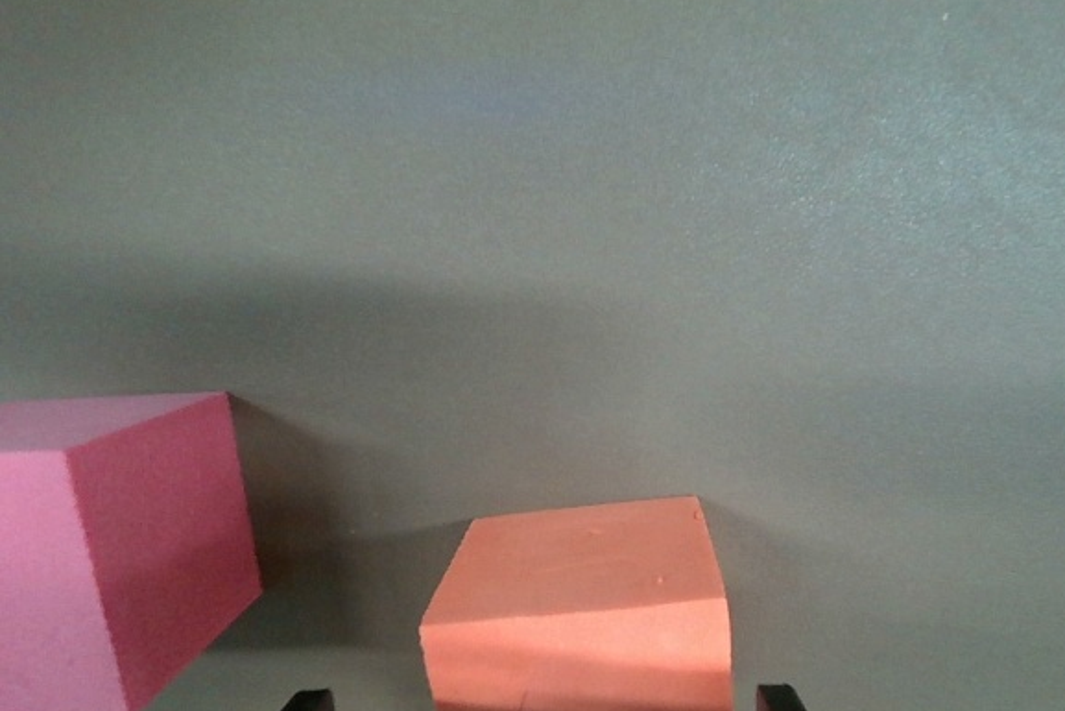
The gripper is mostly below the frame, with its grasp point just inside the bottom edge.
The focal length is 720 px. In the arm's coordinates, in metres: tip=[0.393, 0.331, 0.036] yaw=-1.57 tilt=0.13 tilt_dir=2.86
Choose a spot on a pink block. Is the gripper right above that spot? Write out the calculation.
Pink block: pixel (130, 567)
Where the gripper would land: (547, 697)
Gap right in the picture ≈ -0.090 m
Gap up in the picture ≈ 0.034 m
Picture right, in the arm's axes = (cos(yaw), sin(yaw)) = (cos(-1.57), sin(-1.57)) = (0.001, -1.000)
Picture up, in the arm's axes = (-sin(yaw), cos(yaw)) = (1.000, 0.001)
Move = gap right * picture right + gap up * picture up = -0.090 * (0.001, -1.000) + 0.034 * (1.000, 0.001) = (0.034, 0.090) m
Goal = tip + move = (0.393, 0.331) + (0.034, 0.090) = (0.427, 0.421) m
Length of the move = sqrt(0.034^2 + 0.090^2) = 0.096 m
Lined up (within 0.02 m)? 0.096 >= 0.02, so no
